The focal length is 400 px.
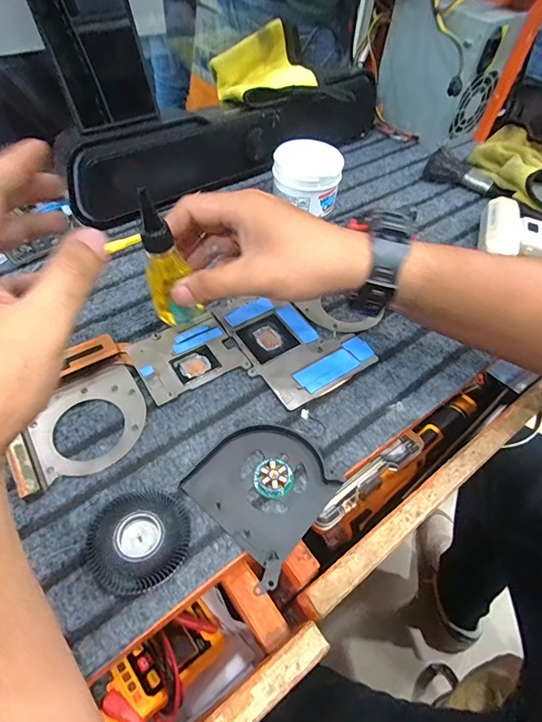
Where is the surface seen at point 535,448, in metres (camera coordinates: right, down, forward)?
(0.381, 0.126, 0.581)

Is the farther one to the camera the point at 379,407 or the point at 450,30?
the point at 450,30

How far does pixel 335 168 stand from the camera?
439 millimetres

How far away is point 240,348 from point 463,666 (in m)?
0.914

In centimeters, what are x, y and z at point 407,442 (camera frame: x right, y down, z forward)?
(14.3, 8.5, 42.3)

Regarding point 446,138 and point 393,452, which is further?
point 446,138

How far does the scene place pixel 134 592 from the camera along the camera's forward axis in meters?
0.236

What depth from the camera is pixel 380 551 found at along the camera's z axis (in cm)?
26.4

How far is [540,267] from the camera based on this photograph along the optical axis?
0.868 ft

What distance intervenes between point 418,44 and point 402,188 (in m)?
0.197

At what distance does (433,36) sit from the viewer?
51.0 cm

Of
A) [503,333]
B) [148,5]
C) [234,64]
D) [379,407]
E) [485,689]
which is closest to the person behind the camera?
[503,333]

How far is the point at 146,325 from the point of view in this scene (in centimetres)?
35.9

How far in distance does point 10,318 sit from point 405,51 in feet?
2.075

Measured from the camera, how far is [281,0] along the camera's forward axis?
2.915 ft

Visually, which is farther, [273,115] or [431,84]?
[431,84]

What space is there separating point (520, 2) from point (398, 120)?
17.8cm

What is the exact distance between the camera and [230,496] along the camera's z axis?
0.273 metres

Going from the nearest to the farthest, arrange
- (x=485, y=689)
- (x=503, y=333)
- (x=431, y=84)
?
(x=503, y=333) → (x=431, y=84) → (x=485, y=689)

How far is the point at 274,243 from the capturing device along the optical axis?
25.4 centimetres

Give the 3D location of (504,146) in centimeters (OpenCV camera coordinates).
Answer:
(29.8, -27.4, 51.5)

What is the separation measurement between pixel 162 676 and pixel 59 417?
0.202 meters

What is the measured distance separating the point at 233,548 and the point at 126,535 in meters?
0.067
